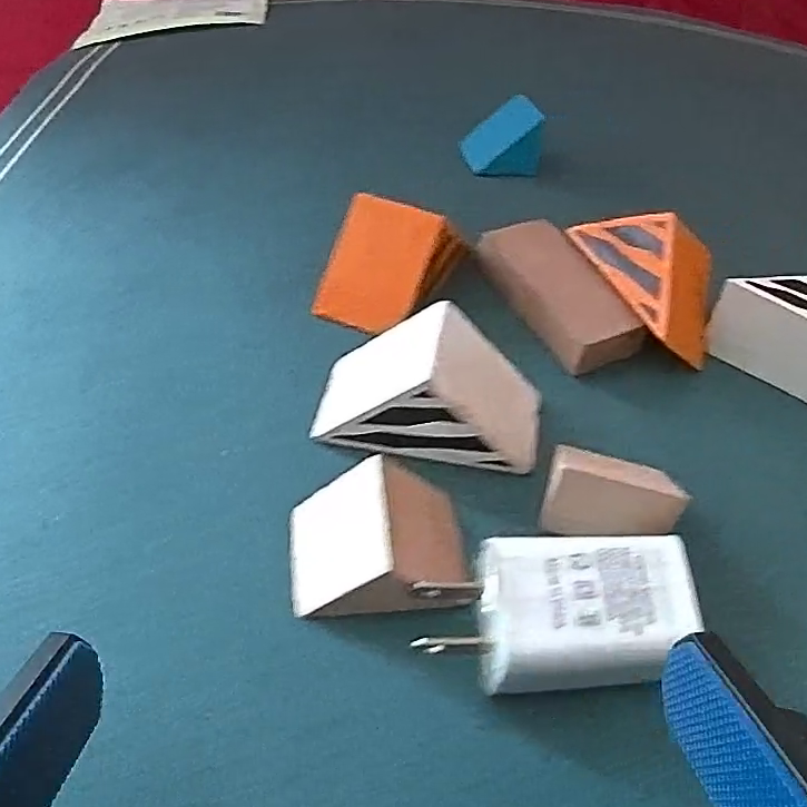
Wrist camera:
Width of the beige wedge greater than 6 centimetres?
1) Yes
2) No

2) No

